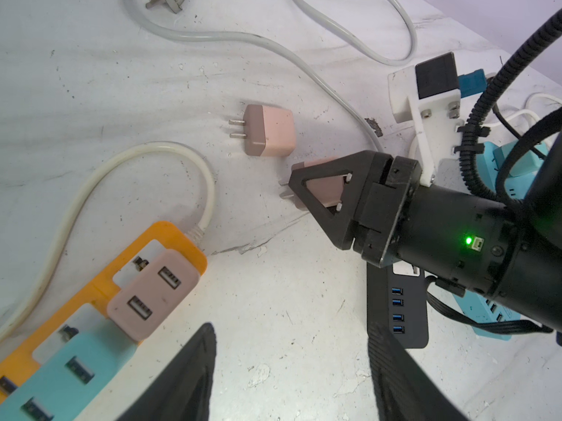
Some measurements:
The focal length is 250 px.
left shift needed to align gripper with the teal plastic charger at column 83, row 366? (Y/N)
Answer:
Y
Ignoring left-right and up-down, how far ahead of the fingers along the tool axis is the teal plastic charger at column 83, row 366, in mm? Just the number.
Answer:
8
What's the spacing between the jaw tips and the black power strip at column 396, row 294, in mm? Just the number.
Answer:
177
Tell me the up/down offset of the teal plastic charger at column 83, row 366 relative to the end effector's line of sight in the wrist image. Use mm.
Answer:
27 down
